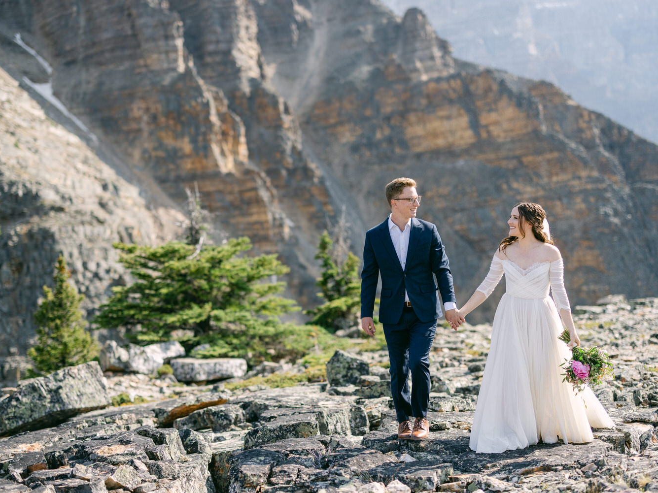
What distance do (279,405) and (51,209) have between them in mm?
24312

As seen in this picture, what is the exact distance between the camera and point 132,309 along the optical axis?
588 inches

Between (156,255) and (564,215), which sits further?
(564,215)

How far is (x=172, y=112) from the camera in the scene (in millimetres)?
41870

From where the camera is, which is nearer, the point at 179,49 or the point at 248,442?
the point at 248,442

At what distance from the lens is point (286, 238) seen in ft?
142

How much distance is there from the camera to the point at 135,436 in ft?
18.7

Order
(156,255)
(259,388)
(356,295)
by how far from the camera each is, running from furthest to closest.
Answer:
1. (356,295)
2. (156,255)
3. (259,388)

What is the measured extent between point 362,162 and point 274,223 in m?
15.8

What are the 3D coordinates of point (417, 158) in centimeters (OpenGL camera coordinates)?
(871, 867, -5497)

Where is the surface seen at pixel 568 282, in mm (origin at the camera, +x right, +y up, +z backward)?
(20946, -3153, -49066)

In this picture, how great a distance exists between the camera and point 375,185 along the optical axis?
2118 inches

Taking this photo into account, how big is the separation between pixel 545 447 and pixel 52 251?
1032 inches

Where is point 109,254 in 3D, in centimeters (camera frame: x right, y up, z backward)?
(-1097, -39, -2787)

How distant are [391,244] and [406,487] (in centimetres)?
212

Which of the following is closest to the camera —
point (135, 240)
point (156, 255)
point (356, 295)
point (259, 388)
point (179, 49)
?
point (259, 388)

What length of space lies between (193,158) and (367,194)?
18.2m

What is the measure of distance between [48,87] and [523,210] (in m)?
46.4

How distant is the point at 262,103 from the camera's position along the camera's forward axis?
158 ft

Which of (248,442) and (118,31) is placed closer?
(248,442)

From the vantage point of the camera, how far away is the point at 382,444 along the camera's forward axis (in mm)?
4970

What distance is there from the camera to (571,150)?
52008mm

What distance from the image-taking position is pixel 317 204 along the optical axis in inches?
1887
